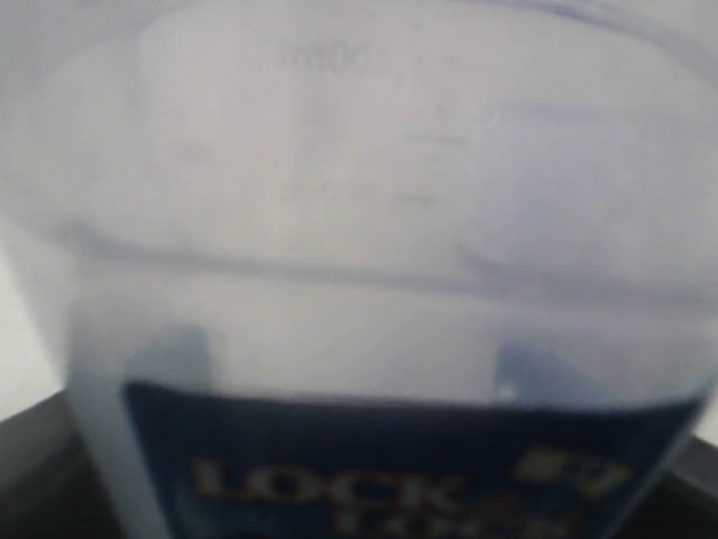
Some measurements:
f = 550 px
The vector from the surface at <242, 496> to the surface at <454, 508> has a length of 2.2 centimetres.
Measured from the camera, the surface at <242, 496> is 5.7 centimetres away.
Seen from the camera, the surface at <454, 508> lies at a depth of 5.6 centimetres.
